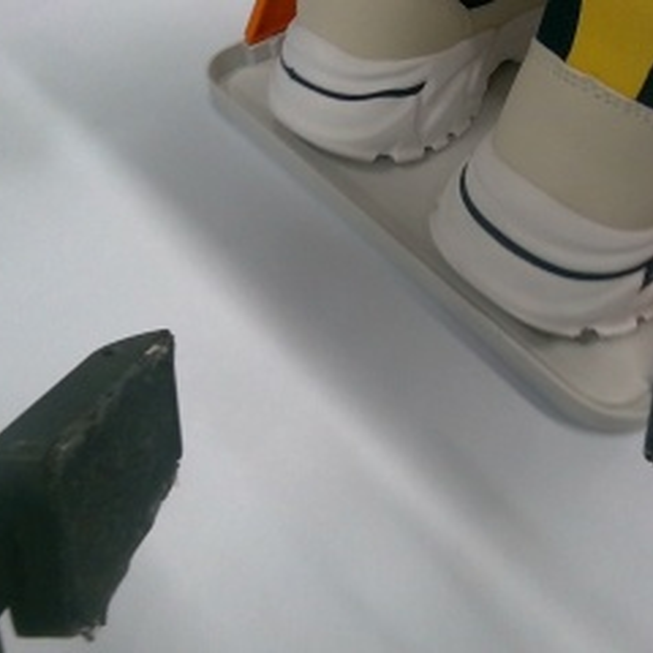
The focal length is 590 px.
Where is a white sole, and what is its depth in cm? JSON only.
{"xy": [371, 110], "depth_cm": 22.1}
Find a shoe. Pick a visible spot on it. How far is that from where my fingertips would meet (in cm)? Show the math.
Where the fingertips would meet: pixel (407, 360), depth ≈ 11.2 cm
Shoe: pixel (387, 61), depth ≈ 21.3 cm
Ahead = object depth - fingertip depth = 21.3 - 11.2 = 10.1 cm
Right of the fingertips ≈ 0.1 cm
Down from the fingertips ≈ -10.2 cm
Distance = √(ahead² + right² + down²) = √(10.1² + 0.1² + (-10.2)²) = 14.4 cm
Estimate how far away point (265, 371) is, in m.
0.195
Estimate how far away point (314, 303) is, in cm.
20.9
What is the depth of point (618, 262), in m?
0.170
